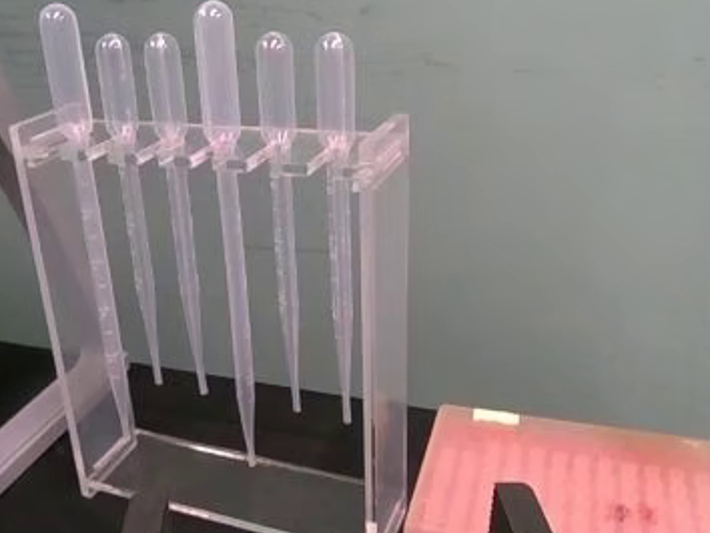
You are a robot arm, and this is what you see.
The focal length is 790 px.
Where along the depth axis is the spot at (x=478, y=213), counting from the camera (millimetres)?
About 700mm from the camera.
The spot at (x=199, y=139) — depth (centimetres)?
Somewhere near 30.4cm.
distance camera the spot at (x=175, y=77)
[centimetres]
About 29.6cm.
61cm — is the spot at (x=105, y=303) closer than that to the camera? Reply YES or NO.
YES
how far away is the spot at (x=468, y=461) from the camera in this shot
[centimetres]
Its depth is about 32.6cm.
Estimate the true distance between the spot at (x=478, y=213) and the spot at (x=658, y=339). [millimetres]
Close to 190mm.
